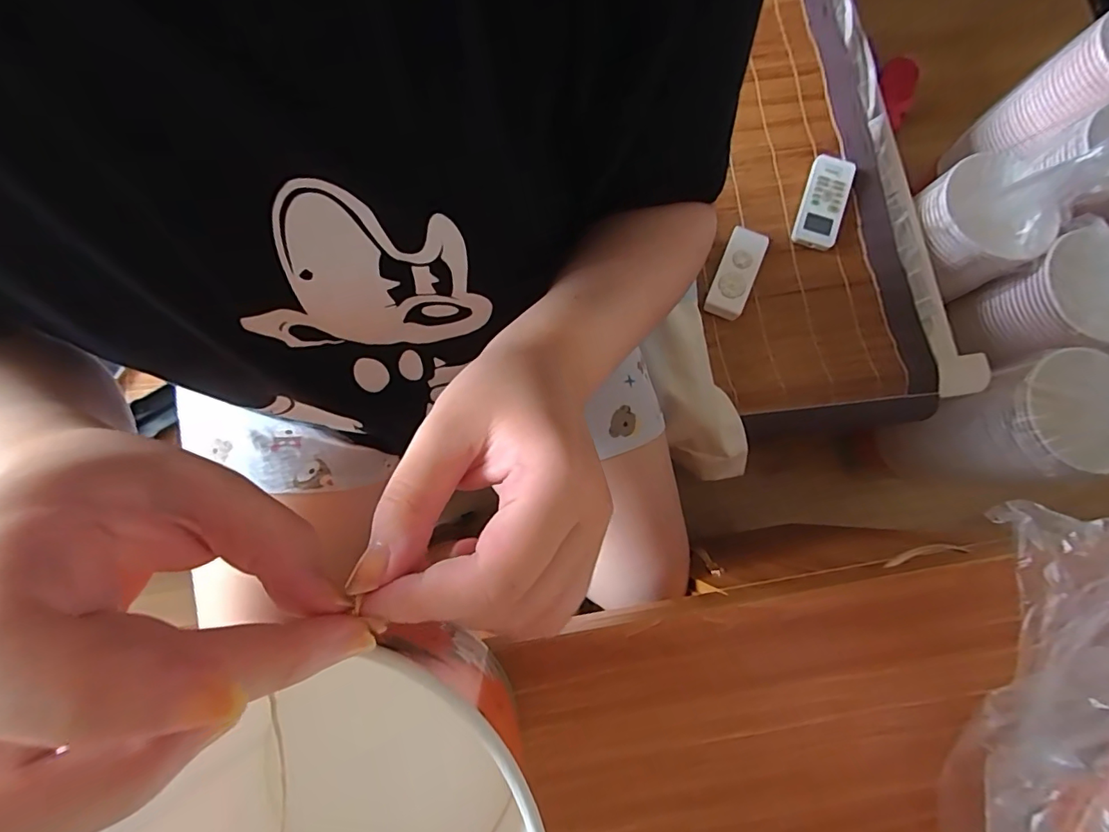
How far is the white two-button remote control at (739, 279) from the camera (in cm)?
68.1
